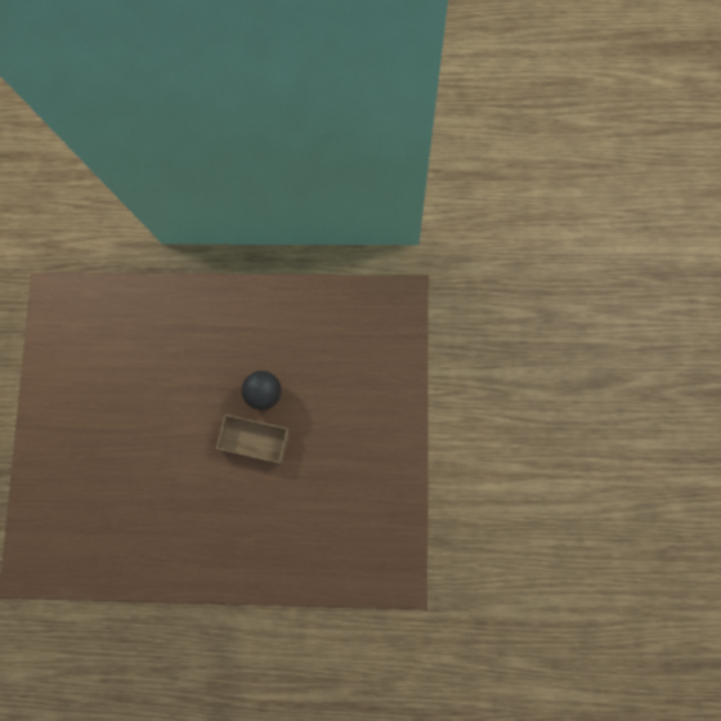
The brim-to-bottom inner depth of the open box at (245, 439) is 2.5 centimeters.
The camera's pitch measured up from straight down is 10°.
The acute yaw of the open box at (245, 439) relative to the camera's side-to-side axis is 12°.
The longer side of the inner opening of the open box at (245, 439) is 10.6 centimeters.
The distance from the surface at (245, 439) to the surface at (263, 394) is 10.1 centimeters.
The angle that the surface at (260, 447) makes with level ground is 0°.
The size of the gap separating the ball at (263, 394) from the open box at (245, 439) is 1.9 centimeters.
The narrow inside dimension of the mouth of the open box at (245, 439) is 5.5 centimeters.
